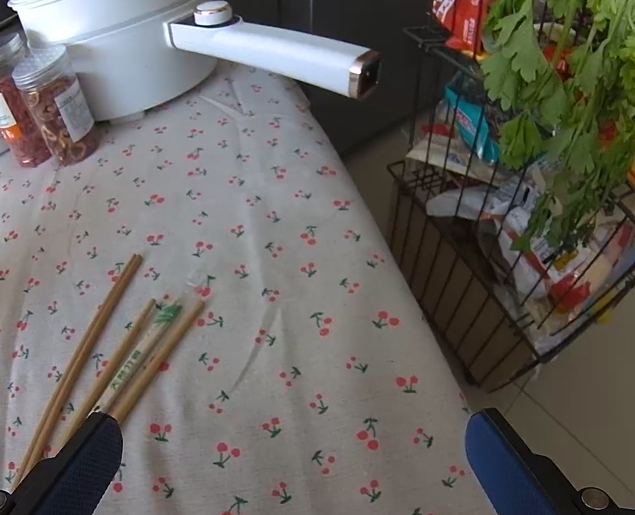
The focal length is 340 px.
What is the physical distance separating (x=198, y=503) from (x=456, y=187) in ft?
1.316

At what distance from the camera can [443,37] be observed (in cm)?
34.4

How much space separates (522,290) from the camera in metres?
0.367

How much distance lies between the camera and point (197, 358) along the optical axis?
0.243 meters

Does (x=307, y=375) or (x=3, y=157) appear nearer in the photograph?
(x=307, y=375)

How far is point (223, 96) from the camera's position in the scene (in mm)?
431

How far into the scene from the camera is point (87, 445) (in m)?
0.083

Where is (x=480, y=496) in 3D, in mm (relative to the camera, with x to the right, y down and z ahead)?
(94, 131, 184)

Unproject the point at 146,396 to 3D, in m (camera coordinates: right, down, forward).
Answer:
(-0.106, 0.085, 0.224)

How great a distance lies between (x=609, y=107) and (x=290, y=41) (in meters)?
0.241

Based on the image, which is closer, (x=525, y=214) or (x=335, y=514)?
(x=335, y=514)

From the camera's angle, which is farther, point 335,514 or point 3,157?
point 3,157

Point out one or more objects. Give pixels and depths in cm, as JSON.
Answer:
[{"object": "white pot", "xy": [120, 27], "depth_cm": 30.9}, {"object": "long handle", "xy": [278, 54], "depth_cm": 30.1}]

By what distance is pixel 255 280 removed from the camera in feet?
0.919

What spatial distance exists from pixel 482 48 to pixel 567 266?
201 mm

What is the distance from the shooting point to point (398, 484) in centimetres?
19.2

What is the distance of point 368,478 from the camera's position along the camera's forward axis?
19.4 cm

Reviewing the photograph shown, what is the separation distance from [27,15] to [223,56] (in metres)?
0.220
